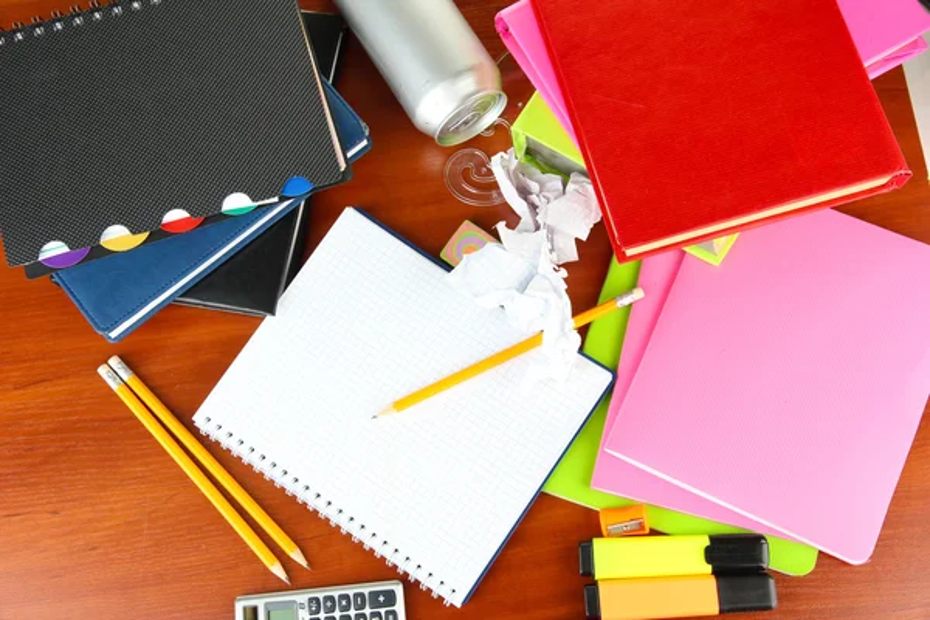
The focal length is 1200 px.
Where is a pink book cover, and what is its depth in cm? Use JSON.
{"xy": [625, 374], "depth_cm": 78.6}
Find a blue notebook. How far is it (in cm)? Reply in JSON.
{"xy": [377, 361], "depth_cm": 78.2}
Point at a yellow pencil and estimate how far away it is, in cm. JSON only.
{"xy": [506, 355], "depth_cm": 77.1}
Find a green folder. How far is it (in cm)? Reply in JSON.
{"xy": [592, 430], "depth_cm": 78.4}
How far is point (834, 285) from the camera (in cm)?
78.2
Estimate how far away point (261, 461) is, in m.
0.770
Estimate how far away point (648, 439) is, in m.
0.769
